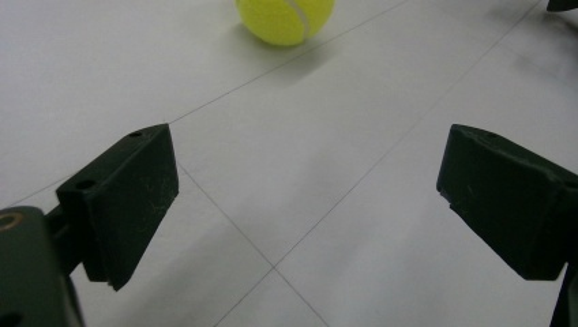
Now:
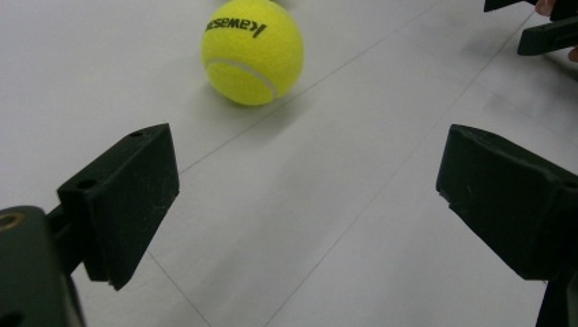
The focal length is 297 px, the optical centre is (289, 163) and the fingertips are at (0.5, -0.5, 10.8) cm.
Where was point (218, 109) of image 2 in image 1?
[248, 48]
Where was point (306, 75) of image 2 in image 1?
[332, 26]
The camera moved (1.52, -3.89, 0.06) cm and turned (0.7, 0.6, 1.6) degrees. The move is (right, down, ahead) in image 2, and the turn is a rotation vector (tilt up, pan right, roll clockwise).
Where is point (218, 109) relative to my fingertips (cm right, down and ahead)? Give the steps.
Same point in image 1: (248, 48)
Lens distortion: small
Without the rotation = (248, 48) rotated by (-0.7, -0.6, -1.6) degrees = (242, 53)
Disparity in y = 53 − 109 = -56 px
Pixels from centre = 53 − 163 = -110 px
Depth = (focal length × move down − pixels from centre × move ahead) / disparity = (297 × (-3.89) − (-110) × 0.06) / (-56) = (-1155.33 − (-6.6)) / (-56) = -1148.73 / (-56) = 20.5 cm
Right of the camera = (x − centre x) × depth / focal length = (218 − 289) × 20.5 / 297 = -4.9 cm
Down from the camera = (y − centre y) × depth / focal length = (109 − 163) × 20.5 / 297 = -3.7 cm
From the fingertips = (right, down, depth) − fingertips = (-4.9, -3.7, 20.5) − (0.5, -0.5, 10.8) = (-5.4, -3.2, 9.7) cm
Is that point where the fingertips would close? no
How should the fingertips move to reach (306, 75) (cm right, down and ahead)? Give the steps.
Same point in image 1: (332, 26)
Lens distortion: small
Without the rotation = (332, 26) rotated by (-0.7, -0.6, -1.6) degrees = (325, 29)
Disparity in y = 29 − 75 = -46 px
Pixels from centre = 29 − 163 = -134 px
Depth = (focal length × move down − pixels from centre × move ahead) / disparity = (297 × (-3.89) − (-134) × 0.06) / (-46) = (-1155.33 − (-8.04)) / (-46) = -1147.29 / (-46) = 24.9 cm
Right of the camera = (x − centre x) × depth / focal length = (306 − 289) × 24.9 / 297 = 1.4 cm
Down from the camera = (y − centre y) × depth / focal length = (75 − 163) × 24.9 / 297 = -7.4 cm
From the fingertips = (right, down, depth) − fingertips = (1.4, -7.4, 24.9) − (0.5, -0.5, 10.8) = (0.9, -6.9, 14.1) cm
Is that point where the fingertips would close? no
